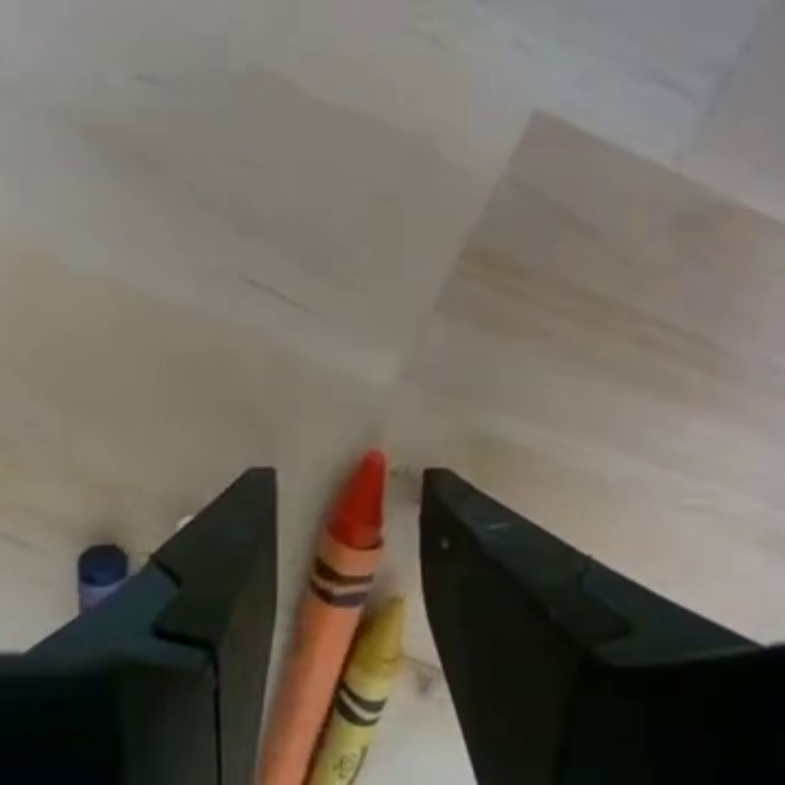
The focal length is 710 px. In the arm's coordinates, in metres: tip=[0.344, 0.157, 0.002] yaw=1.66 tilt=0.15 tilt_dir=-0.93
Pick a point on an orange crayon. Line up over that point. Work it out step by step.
Orange crayon: at (343, 554)
Going straight down, the gripper lands at: (363, 506)
Gap right in the image: about -0.003 m
Gap up in the image: about -0.008 m
Image right, in the arm's axes = (cos(yaw), sin(yaw)) = (cos(1.66), sin(1.66)) = (-0.089, 0.996)
Image up, in the arm's axes = (-sin(yaw), cos(yaw)) = (-0.996, -0.089)
Move = gap right * image right + gap up * image up = -0.003 * (-0.089, 0.996) + (-0.008) * (-0.996, -0.089) = (0.008, -0.002) m
Goal = tip + move = (0.344, 0.157) + (0.008, -0.002) = (0.352, 0.155) m
Distance to move = sqrt(0.008^2 + (-0.002)^2) = 0.008 m
Lined up before the move (within 0.02 m)? 0.008 < 0.02, so yes
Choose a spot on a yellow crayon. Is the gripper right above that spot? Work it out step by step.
Yellow crayon: at (365, 663)
Going straight down, the gripper lands at: (363, 506)
Gap right in the image: about 0.002 m
Gap up in the image: about -0.027 m
Image right, in the arm's axes = (cos(yaw), sin(yaw)) = (cos(1.66), sin(1.66)) = (-0.089, 0.996)
Image up, in the arm's axes = (-sin(yaw), cos(yaw)) = (-0.996, -0.089)
Move = gap right * image right + gap up * image up = 0.002 * (-0.089, 0.996) + (-0.027) * (-0.996, -0.089) = (0.027, 0.004) m
Goal = tip + move = (0.344, 0.157) + (0.027, 0.004) = (0.371, 0.161) m
Distance to move = sqrt(0.027^2 + 0.004^2) = 0.027 m
Lined up (within 0.02 m)? 0.027 >= 0.02, so no
